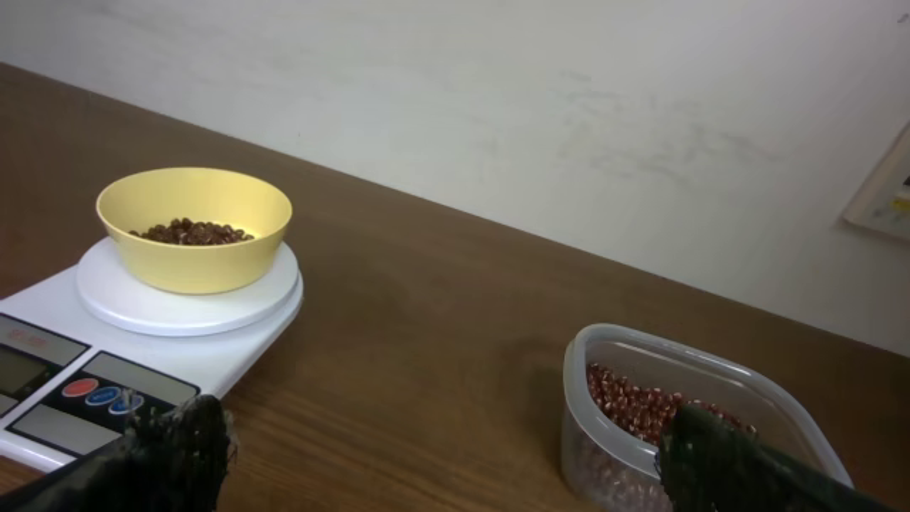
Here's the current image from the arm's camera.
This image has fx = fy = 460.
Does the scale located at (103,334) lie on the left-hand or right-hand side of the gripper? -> Left.
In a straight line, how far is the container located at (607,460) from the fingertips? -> About 0.200 m.
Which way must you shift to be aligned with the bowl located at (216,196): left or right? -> Left.
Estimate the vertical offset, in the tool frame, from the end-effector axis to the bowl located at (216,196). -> Down 0.040 m.
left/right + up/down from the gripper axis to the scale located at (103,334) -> Left 0.214 m, down 0.090 m.
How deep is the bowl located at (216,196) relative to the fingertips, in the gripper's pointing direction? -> About 0.284 m.
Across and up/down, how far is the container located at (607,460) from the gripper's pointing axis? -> Right 0.087 m, down 0.139 m.
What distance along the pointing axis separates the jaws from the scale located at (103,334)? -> About 0.161 m.
